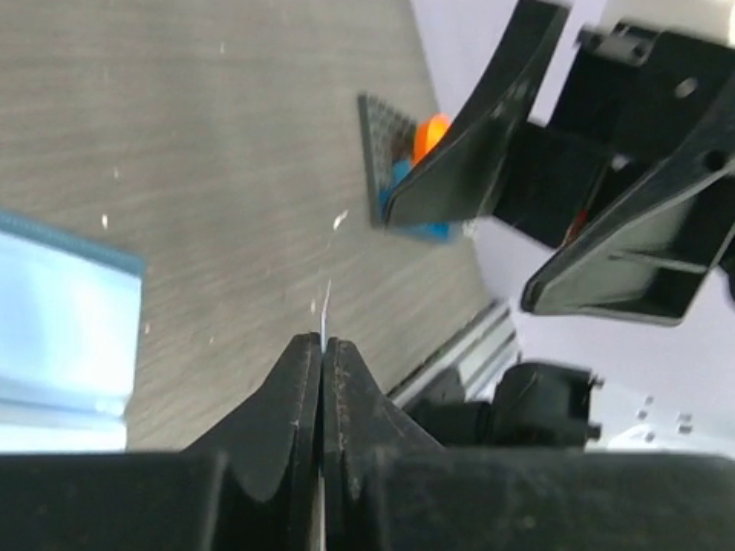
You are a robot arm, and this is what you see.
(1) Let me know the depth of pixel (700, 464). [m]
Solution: 0.035 m
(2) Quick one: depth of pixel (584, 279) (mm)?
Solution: 225 mm
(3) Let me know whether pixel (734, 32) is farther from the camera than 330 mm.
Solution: nope
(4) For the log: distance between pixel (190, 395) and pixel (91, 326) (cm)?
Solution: 8.5 cm
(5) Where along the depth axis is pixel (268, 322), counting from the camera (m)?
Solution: 0.444 m
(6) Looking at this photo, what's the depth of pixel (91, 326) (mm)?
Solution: 308 mm
